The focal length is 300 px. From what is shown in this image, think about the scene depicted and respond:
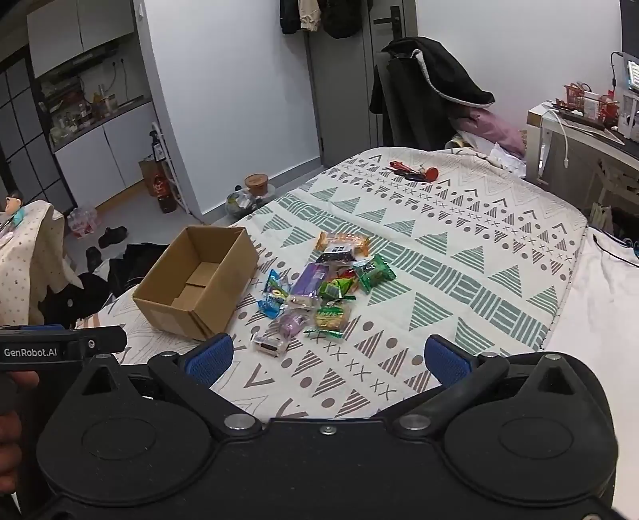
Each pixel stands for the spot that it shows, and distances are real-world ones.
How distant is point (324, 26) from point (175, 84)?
0.79 metres

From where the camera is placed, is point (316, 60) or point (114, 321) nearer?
point (114, 321)

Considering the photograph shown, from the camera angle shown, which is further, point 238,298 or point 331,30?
point 331,30

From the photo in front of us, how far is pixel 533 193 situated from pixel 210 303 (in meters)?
0.77

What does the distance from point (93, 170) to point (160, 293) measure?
7.374 ft

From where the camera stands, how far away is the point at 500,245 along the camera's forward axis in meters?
0.51

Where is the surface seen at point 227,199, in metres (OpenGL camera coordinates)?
(-0.530, 0.334, -1.500)

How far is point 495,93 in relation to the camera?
90.9 centimetres

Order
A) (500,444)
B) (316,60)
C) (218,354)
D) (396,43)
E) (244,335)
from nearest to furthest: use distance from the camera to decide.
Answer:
(500,444) < (218,354) < (244,335) < (396,43) < (316,60)

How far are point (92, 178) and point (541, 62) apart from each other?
2.96m

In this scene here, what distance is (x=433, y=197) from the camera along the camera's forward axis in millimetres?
675

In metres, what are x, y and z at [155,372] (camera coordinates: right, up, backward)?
(-0.050, -0.032, -0.072)

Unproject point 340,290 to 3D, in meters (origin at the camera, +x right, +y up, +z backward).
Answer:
(0.019, -0.042, -0.446)

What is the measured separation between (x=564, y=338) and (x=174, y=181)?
6.203ft

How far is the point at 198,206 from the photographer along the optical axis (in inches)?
59.67

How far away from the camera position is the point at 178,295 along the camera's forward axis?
0.53m

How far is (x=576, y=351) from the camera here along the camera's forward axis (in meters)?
0.33

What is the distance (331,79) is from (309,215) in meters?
1.25

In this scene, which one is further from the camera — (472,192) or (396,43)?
(396,43)

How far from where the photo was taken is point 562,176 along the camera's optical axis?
83.8cm

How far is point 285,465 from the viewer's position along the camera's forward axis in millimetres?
44

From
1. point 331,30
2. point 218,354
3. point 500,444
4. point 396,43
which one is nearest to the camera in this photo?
point 500,444

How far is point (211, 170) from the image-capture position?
1469mm
